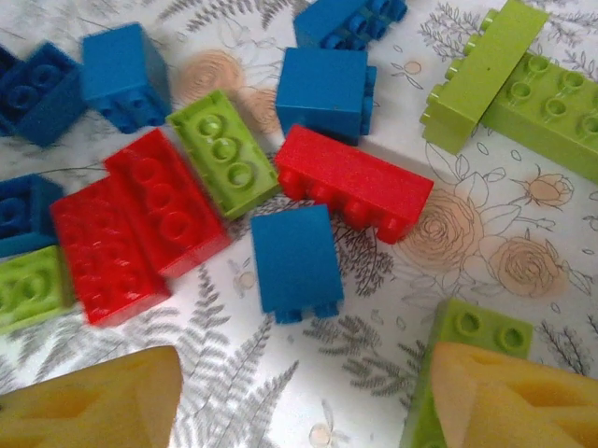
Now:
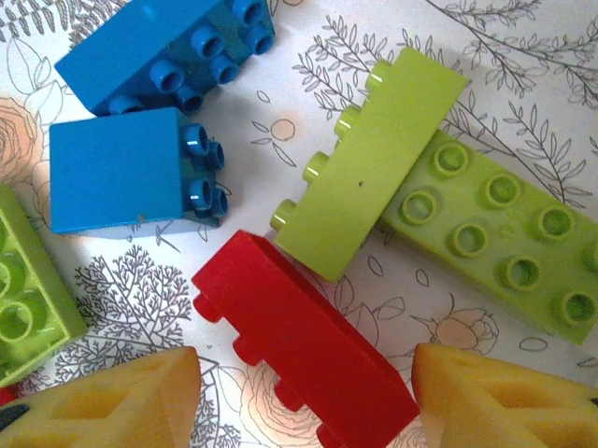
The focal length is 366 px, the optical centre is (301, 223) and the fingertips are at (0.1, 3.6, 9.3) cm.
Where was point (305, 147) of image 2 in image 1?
[428, 77]
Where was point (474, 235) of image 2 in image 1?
[558, 105]
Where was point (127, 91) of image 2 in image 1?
[339, 32]
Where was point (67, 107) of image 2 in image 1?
[260, 55]
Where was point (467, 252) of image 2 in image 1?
[555, 114]
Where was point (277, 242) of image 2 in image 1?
[439, 101]
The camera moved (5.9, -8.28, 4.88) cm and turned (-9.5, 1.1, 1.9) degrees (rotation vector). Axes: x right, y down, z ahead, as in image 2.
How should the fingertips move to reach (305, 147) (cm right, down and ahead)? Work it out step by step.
Match in image 1: (428, 77)
Lens distortion: small
With the camera's turn undone = (428, 77) rotated by (9.5, -1.1, -1.9) degrees = (424, -2)
Parallax in y = -2 - 147 = -149 px
Pixels from centre = -2 - 223 = -225 px
Depth = (focal length * move down - pixels from centre * move ahead) / parallax = (366 * (-8.28) - (-225) * 4.88) / (-149) = (-3030.48 - (-1098)) / (-149) = -1932.48 / (-149) = 13.0 cm
Right of the camera = (x - centre x) * depth / focal length = (305 - 301) * 13.0 / 366 = 0.1 cm
Down from the camera = (y - centre y) * depth / focal length = (147 - 223) * 13.0 / 366 = -2.7 cm
From the fingertips = (right, down, depth) - fingertips = (0.1, -2.7, 13.0) - (0.1, 3.6, 9.3) = (0.0, -6.3, 3.7) cm
Between the fingers? no
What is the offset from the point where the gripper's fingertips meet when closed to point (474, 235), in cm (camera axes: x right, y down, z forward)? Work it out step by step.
Match in image 1: (558, 105)
Lens distortion: small
With the camera's turn undone = (558, 105) rotated by (9.5, -1.1, -1.9) degrees = (561, 27)
Parallax in y = 27 - 235 = -208 px
Pixels from centre = 27 - 223 = -196 px
Depth = (focal length * move down - pixels from centre * move ahead) / parallax = (366 * (-8.28) - (-196) * 4.88) / (-208) = (-3030.48 - (-956.48)) / (-208) = -2074 / (-208) = 10.0 cm
Right of the camera = (x - centre x) * depth / focal length = (474 - 301) * 10.0 / 366 = 4.7 cm
Down from the camera = (y - centre y) * depth / focal length = (235 - 223) * 10.0 / 366 = 0.3 cm
From the fingertips = (right, down, depth) - fingertips = (4.7, 0.3, 10.0) - (0.1, 3.6, 9.3) = (4.6, -3.3, 0.7) cm
Between the fingers? no
